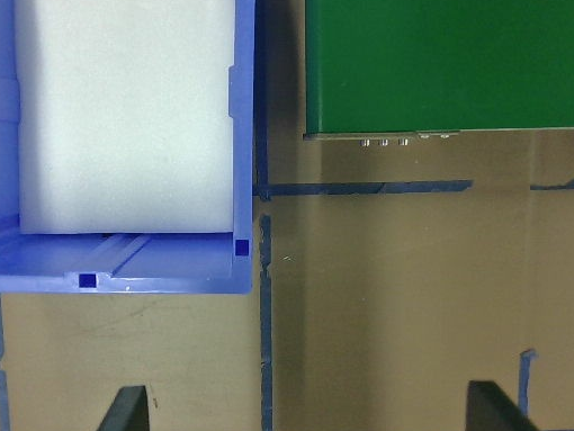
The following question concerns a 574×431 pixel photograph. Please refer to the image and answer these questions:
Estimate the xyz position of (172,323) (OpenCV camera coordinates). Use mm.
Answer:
(-105, 99, 476)

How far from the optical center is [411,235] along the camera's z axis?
0.48 metres

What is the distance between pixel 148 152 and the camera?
0.41 m

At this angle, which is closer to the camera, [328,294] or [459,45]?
[459,45]

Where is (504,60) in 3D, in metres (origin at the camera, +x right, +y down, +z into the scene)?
(0.160, -0.114, 0.389)

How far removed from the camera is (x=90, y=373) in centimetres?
47.9

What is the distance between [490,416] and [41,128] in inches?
15.32

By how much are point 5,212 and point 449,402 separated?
0.43 metres

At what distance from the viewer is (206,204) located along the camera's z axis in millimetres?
424

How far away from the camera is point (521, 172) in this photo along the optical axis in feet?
1.56

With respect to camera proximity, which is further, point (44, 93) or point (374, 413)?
point (374, 413)

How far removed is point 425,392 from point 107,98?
38.8 cm

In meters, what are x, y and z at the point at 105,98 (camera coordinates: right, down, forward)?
(-0.145, -0.093, 0.408)

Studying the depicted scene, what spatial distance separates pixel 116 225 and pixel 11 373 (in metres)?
0.19

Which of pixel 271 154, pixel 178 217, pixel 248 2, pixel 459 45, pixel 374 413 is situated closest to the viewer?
pixel 248 2

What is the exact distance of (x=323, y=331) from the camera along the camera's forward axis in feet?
1.59

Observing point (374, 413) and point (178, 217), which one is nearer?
point (178, 217)

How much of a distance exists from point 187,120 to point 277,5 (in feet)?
0.42

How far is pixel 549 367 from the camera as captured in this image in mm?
502

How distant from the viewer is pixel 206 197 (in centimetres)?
42.3

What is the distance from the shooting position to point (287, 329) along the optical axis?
0.48 meters

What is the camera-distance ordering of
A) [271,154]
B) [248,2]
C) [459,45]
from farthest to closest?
[271,154], [459,45], [248,2]

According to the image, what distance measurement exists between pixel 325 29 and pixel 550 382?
1.272 ft
